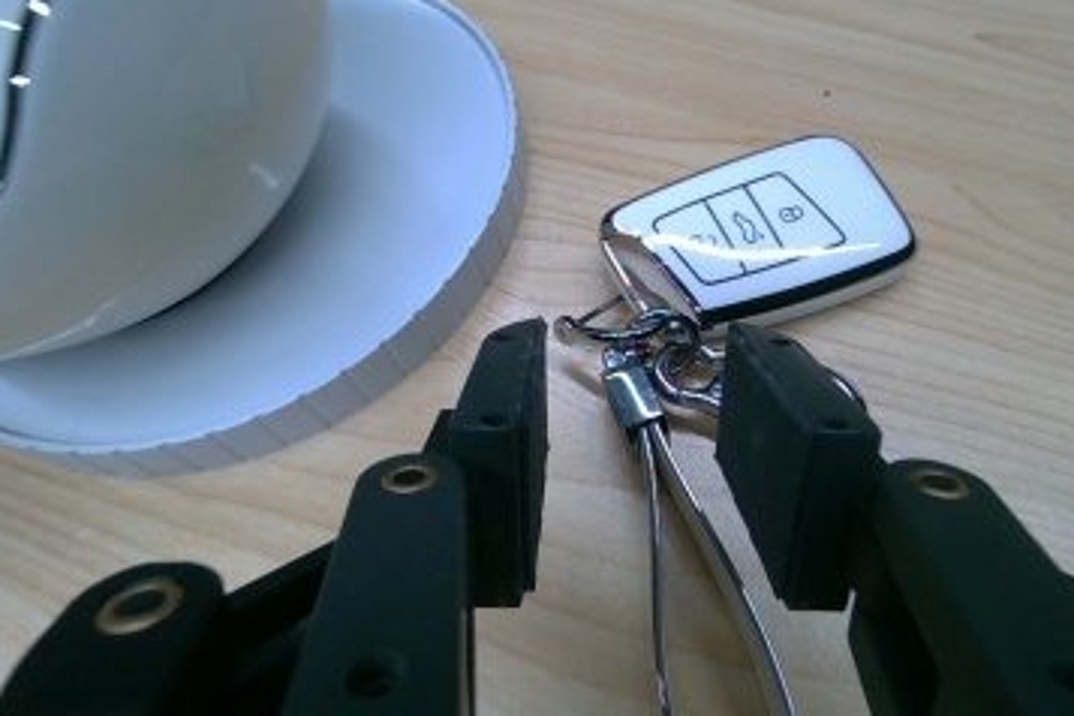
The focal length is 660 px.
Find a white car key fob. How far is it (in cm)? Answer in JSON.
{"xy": [768, 239], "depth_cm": 14.6}
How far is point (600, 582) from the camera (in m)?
0.130
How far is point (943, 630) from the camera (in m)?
0.056
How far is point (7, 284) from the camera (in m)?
0.101
